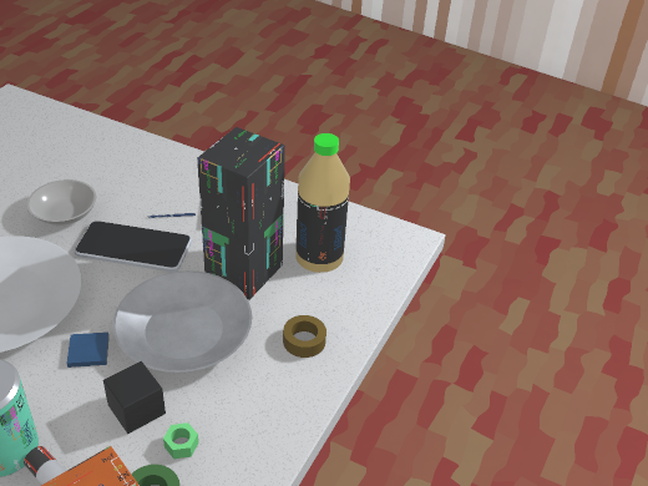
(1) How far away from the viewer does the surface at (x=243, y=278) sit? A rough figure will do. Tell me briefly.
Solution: Its depth is about 1.01 m.
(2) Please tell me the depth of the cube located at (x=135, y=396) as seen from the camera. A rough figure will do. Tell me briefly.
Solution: Its depth is about 0.85 m.
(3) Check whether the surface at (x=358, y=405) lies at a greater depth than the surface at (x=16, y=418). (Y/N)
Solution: Y
